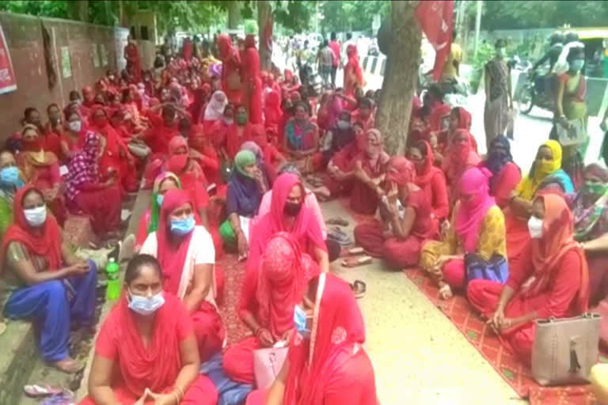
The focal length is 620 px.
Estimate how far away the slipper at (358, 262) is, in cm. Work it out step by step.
Opposite edges: (341, 263), (372, 259)
True span across the view ≈ 25.2 cm
Apparent span = √((372 − 341)² + (263 − 259)²) = 31 px
Depth = focal length × true span / apparent span = 620 × 25.2 / 31 = 504.0 cm
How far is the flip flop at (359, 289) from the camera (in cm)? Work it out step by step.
Opposite edges: (357, 279), (357, 298)
True span across the view ≈ 13.4 cm
Apparent span = 298 − 279 = 19 px
Depth = focal length × true span / apparent span = 620 × 13.4 / 19 = 437.3 cm
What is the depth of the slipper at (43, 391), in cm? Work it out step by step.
Opposite edges: (23, 390), (63, 390)
True span across the view ≈ 21.1 cm
Apparent span = 63 − 23 = 40 px
Depth = focal length × true span / apparent span = 620 × 21.1 / 40 = 327.1 cm
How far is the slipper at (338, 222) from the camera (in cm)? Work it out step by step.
Opposite edges: (325, 220), (349, 223)
True span across the view ≈ 23.4 cm
Apparent span = √((349 − 325)² + (223 − 220)²) = 24 px
Depth = focal length × true span / apparent span = 620 × 23.4 / 24 = 604.5 cm
